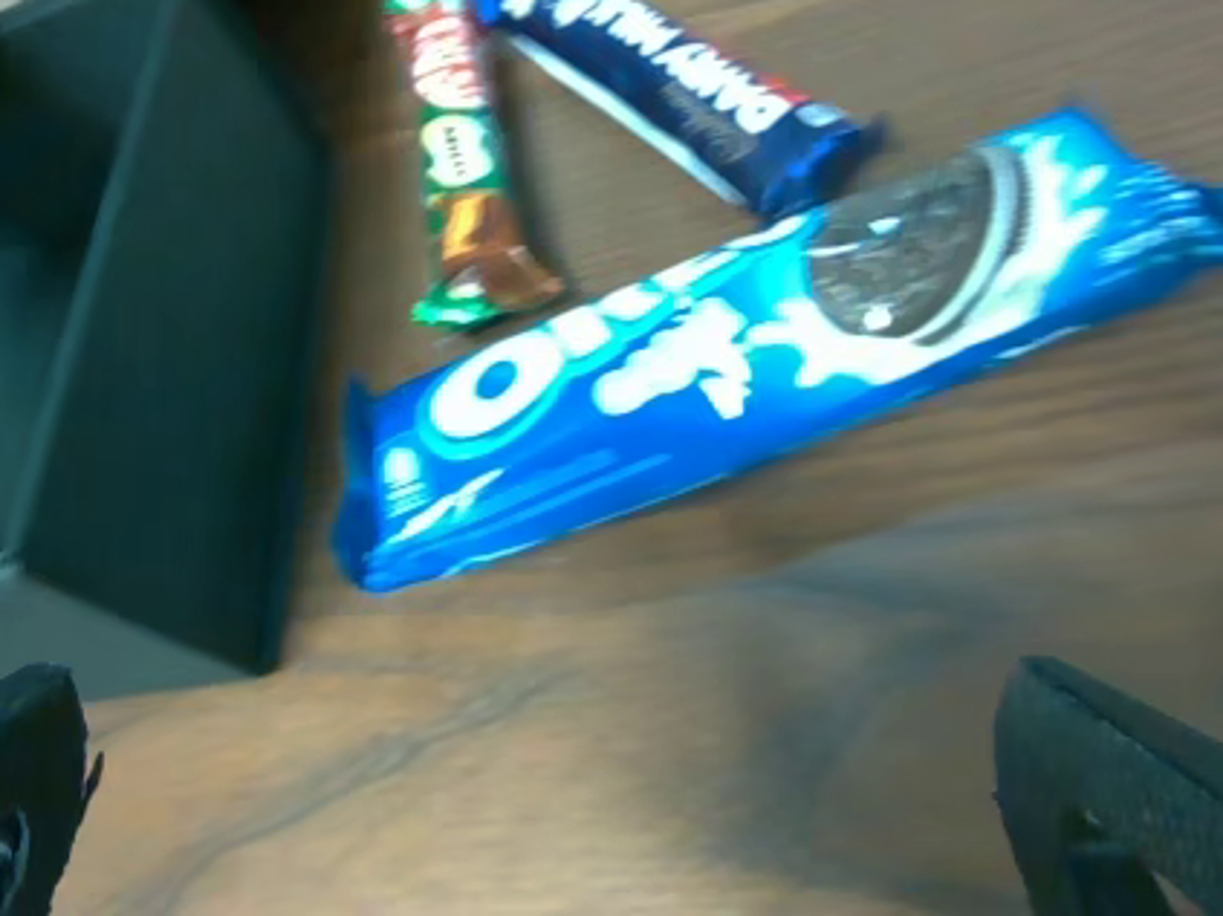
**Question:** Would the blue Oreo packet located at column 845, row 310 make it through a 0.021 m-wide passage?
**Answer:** no

